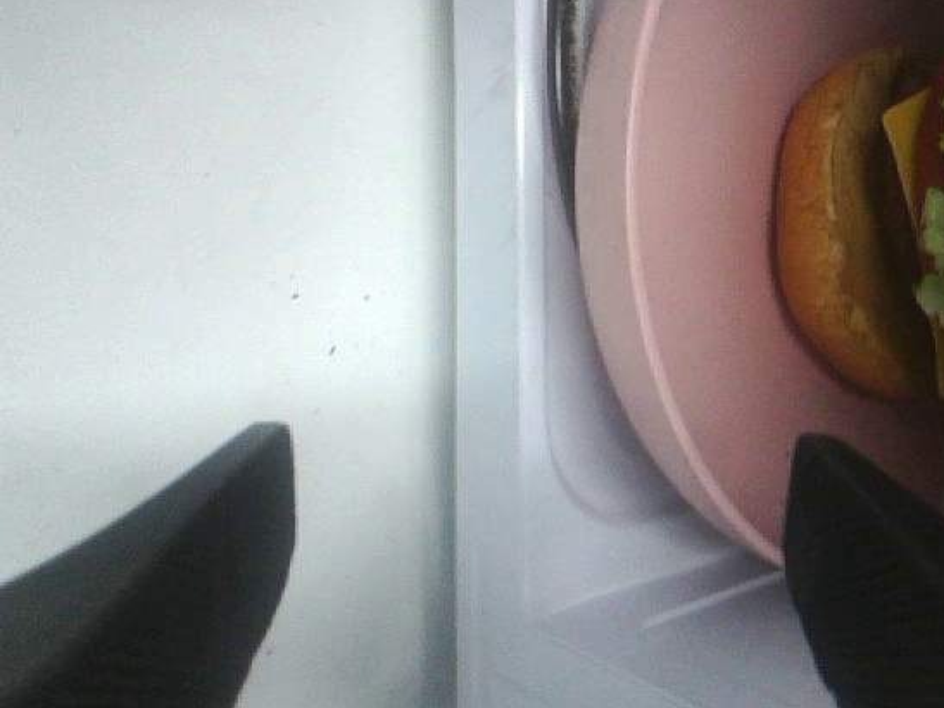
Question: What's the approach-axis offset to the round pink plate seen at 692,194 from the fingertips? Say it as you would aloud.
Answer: Eleven centimetres

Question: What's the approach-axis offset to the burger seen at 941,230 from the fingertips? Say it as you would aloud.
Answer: Eight centimetres

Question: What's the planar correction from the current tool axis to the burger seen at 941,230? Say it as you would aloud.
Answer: Right by nine centimetres, up by one centimetre

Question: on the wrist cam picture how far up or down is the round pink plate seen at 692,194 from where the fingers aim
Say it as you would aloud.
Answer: Up by one centimetre

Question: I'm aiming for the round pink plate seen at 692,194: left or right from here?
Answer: Right

